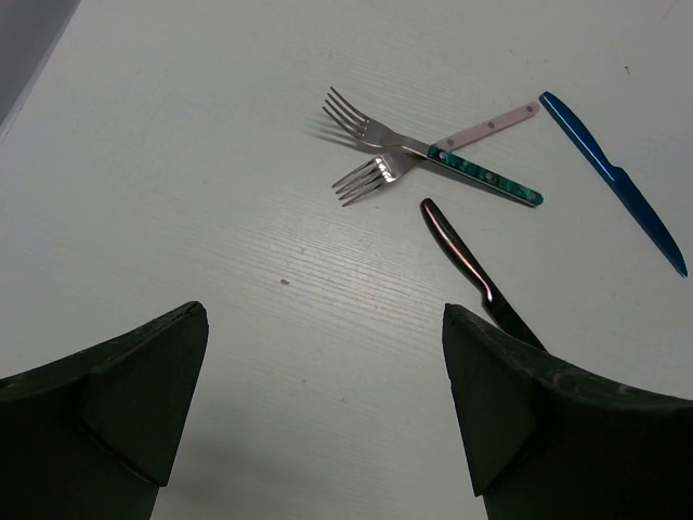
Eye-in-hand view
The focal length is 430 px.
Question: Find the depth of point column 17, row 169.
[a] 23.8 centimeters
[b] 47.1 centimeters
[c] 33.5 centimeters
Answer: [c]

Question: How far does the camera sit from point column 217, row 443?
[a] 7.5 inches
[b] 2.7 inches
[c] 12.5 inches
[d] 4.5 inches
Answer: [c]

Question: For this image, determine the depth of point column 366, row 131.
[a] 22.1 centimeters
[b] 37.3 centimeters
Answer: [b]

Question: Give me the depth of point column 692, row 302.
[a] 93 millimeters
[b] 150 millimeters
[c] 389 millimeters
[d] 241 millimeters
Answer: [c]

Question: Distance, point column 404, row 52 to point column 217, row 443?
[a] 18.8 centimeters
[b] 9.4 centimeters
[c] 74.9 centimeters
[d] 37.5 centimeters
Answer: [d]

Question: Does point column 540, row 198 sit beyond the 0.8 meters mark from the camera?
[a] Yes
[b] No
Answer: [b]

